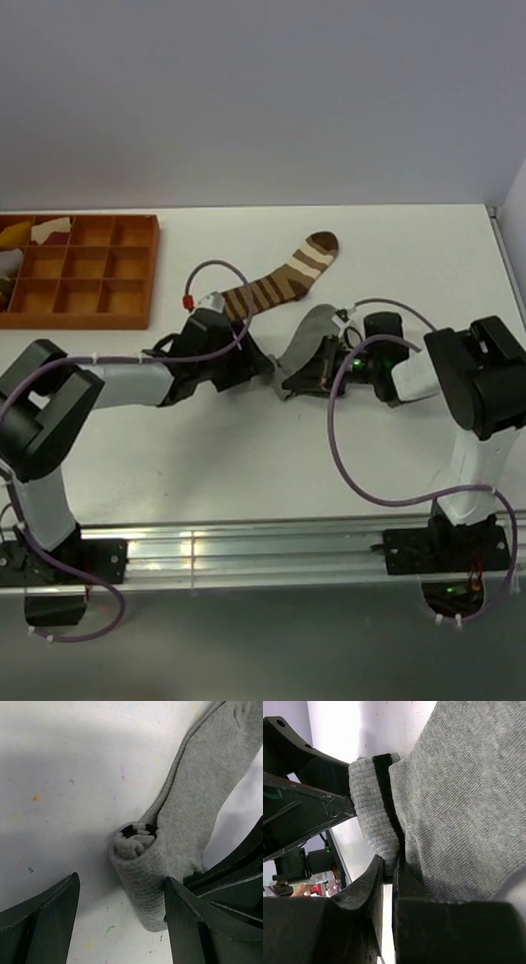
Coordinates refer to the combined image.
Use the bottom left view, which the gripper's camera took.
How much farther forward along the approach axis is the grey ribbed-knit ankle sock at 212,769 than the fingertips (mm)?
106 mm forward.
Camera view: the grey ribbed-knit ankle sock at 212,769 left or right of the gripper?
Right, as far as I can tell.
